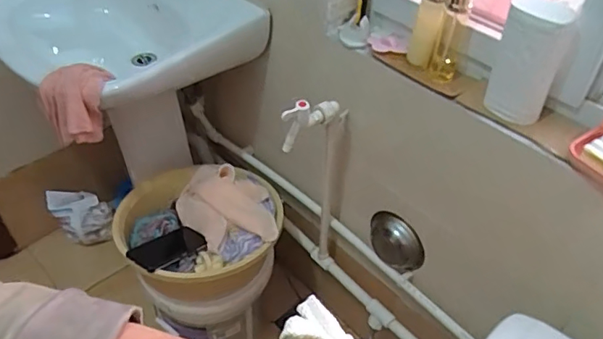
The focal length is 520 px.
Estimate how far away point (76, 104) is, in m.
0.901
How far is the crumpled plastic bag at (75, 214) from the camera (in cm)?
155.5
